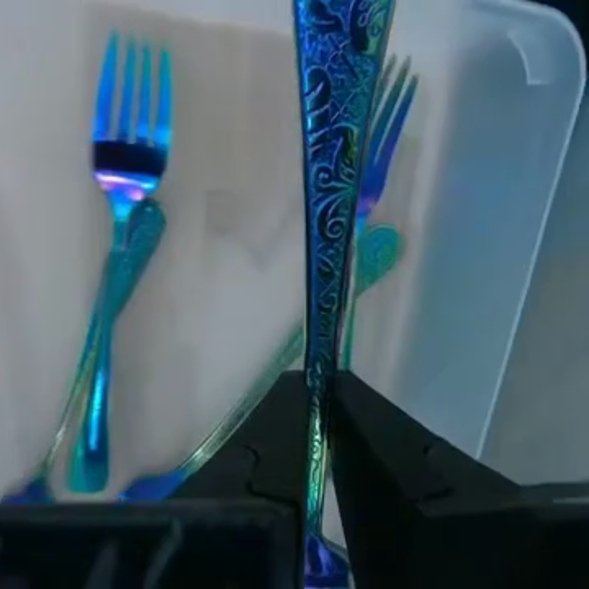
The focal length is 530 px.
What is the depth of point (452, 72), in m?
0.212
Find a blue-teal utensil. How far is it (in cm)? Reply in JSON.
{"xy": [33, 491], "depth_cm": 22.1}
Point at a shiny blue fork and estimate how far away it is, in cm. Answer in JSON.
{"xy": [128, 139], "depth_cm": 18.8}
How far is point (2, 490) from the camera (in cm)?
21.8
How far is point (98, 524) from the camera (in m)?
0.034
